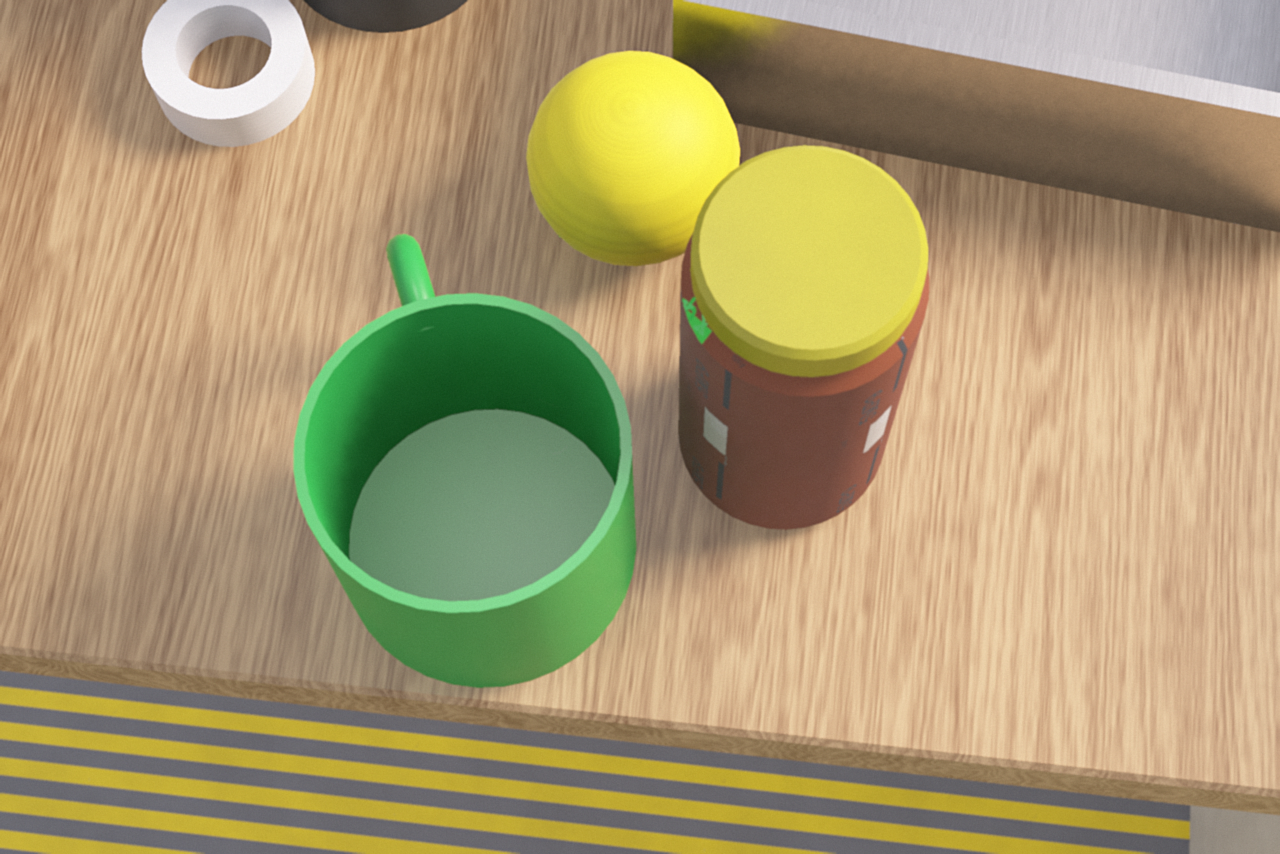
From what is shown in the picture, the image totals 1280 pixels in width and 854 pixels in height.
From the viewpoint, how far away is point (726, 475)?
23.10 inches

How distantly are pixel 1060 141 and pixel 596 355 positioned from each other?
0.596ft

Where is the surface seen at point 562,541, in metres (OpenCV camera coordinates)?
(-0.024, 0.035, 0.618)

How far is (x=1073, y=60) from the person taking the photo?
60.1 centimetres

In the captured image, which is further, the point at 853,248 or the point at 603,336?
the point at 603,336

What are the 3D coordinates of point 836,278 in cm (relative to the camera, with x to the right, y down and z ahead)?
(4.9, -3.7, 50.1)

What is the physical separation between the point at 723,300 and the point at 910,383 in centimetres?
15.5

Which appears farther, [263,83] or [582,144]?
[263,83]

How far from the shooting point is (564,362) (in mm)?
573

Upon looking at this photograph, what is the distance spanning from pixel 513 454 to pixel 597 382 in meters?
0.078

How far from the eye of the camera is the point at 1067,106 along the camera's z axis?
61.5 centimetres

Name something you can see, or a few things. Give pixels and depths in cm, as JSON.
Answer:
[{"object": "mug", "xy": [470, 482], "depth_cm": 62.5}]

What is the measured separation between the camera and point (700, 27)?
0.622 m

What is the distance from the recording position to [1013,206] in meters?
0.660

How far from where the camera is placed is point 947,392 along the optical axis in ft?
2.092

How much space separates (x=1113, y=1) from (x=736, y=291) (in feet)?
0.835

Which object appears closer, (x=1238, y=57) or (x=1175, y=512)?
(x=1175, y=512)

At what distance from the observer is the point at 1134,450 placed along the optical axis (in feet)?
2.067
